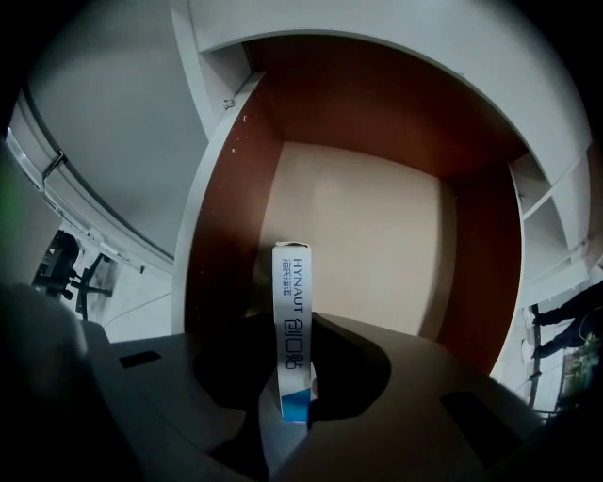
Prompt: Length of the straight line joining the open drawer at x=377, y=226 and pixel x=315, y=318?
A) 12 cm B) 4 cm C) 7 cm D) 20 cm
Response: A)

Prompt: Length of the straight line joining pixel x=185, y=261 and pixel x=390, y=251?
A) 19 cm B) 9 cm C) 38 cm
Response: A)

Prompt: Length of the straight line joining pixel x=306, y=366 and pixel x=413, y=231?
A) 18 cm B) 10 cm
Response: A)

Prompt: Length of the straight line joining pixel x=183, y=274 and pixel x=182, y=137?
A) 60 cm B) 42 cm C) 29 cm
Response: A)

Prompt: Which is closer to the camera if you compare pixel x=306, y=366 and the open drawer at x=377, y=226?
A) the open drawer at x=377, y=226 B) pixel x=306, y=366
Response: B)

